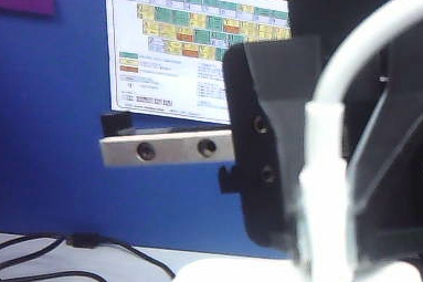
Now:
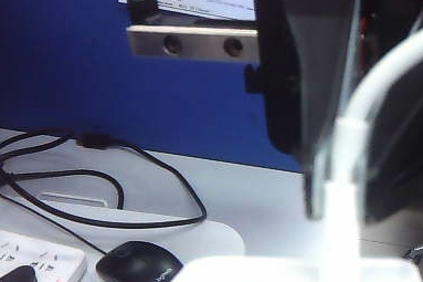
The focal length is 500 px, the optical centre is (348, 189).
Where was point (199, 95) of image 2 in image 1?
[189, 191]
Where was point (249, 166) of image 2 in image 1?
[239, 257]
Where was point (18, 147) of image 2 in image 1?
[7, 251]
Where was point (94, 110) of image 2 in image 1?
[85, 210]
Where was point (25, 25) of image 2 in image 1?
[19, 134]
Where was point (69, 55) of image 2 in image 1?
[61, 160]
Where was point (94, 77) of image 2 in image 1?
[86, 180]
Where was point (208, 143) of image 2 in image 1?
[198, 236]
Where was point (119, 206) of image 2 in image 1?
out of view
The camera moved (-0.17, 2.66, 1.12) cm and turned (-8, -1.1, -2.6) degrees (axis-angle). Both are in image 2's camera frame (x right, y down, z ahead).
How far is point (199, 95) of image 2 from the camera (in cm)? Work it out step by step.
In image 1: (189, 191)
Lens distortion: small
Without the rotation = (189, 191) rotated by (8, 1.1, 2.6) degrees = (200, 114)
Disparity in y = 114 - 95 = 19 px
Pixels from centre = 114 - 189 = -75 px
Depth = (focal length × move down - pixels from centre × move ahead) / disparity = (500 × 2.66 - (-75) × 1.12) / 19 = (1330 - (-84)) / 19 = 1414 / 19 = 74.4 cm
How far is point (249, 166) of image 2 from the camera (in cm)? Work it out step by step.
In image 1: (239, 257)
Lens distortion: small
Without the rotation = (239, 257) rotated by (8, 1.1, 2.6) degrees = (249, 182)
Disparity in y = 182 - 166 = 16 px
Pixels from centre = 182 - 189 = -7 px
Depth = (focal length × move down - pixels from centre × move ahead) / disparity = (500 × 2.66 - (-7) × 1.12) / 16 = (1330 - (-7.84)) / 16 = 1337.84 / 16 = 83.6 cm
